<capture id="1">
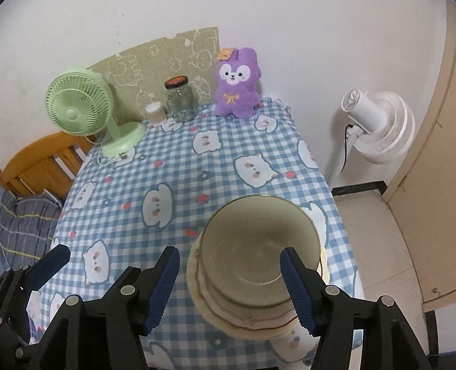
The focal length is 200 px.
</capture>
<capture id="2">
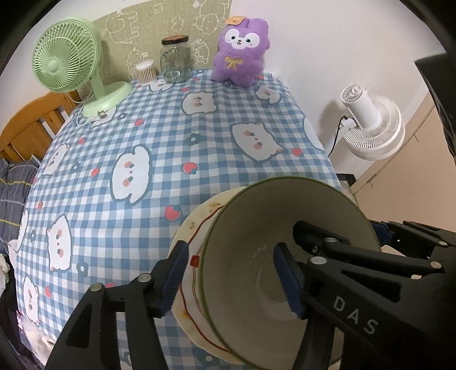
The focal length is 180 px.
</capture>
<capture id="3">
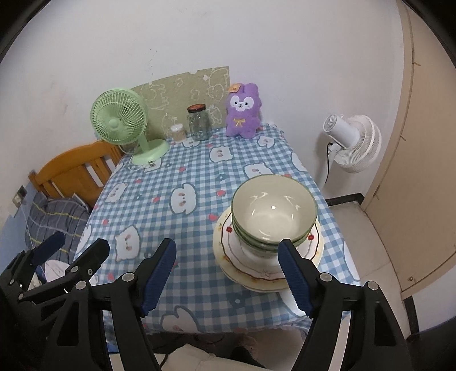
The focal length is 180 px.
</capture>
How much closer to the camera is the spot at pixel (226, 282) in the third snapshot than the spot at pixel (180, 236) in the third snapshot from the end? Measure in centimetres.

6.3 cm

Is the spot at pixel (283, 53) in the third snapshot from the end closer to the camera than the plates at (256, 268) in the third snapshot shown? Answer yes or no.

No

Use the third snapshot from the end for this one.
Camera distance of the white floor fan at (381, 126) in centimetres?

~51.6 cm

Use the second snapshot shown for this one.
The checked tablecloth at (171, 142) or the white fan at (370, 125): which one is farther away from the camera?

The white fan

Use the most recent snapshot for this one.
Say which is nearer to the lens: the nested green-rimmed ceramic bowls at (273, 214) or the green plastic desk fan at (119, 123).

The nested green-rimmed ceramic bowls

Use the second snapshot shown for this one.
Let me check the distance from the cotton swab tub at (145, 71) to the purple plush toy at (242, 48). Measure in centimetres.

~27.4 cm

